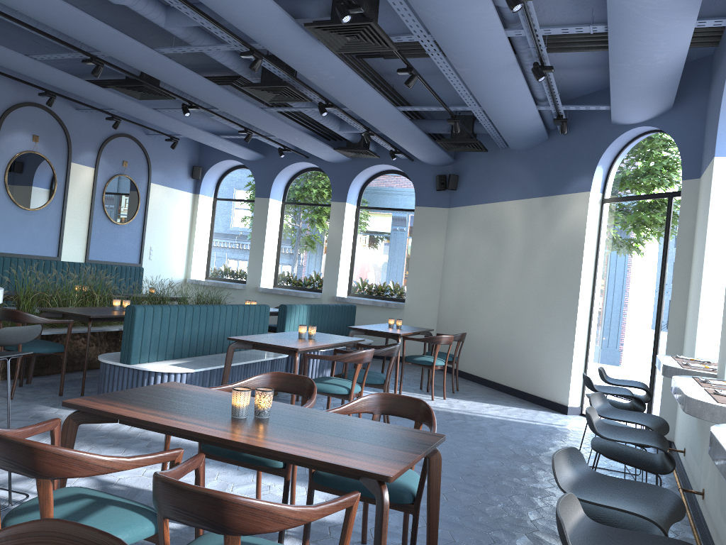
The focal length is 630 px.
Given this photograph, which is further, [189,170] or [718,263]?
[189,170]

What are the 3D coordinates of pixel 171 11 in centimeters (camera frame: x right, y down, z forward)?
(-180, -244, 590)

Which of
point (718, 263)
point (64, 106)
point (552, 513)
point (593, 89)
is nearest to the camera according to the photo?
point (552, 513)

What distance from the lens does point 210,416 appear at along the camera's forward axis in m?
2.57

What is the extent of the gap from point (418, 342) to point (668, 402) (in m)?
4.90

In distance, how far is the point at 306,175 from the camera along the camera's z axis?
479 inches

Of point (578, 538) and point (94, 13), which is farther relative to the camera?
point (94, 13)

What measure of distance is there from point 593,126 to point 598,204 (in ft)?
3.07

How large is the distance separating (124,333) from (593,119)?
581cm

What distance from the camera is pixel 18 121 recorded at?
881 cm

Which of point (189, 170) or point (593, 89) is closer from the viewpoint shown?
point (593, 89)

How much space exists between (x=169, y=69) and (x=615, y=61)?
178 inches

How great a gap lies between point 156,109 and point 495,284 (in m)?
5.53

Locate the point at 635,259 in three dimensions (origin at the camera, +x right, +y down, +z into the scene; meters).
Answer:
(3.05, -0.15, 7.04)

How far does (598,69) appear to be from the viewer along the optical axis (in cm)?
687

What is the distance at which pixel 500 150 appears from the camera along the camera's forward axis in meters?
9.31

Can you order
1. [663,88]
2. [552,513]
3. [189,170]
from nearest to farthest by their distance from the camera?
1. [552,513]
2. [663,88]
3. [189,170]

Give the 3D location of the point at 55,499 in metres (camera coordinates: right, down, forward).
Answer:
(-1.10, 0.81, 2.25)

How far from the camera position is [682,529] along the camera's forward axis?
4.00 meters

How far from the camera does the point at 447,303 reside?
33.8ft

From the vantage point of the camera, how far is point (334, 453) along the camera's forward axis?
2223 millimetres

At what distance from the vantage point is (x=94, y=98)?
8400mm

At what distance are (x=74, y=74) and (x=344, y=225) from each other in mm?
4874
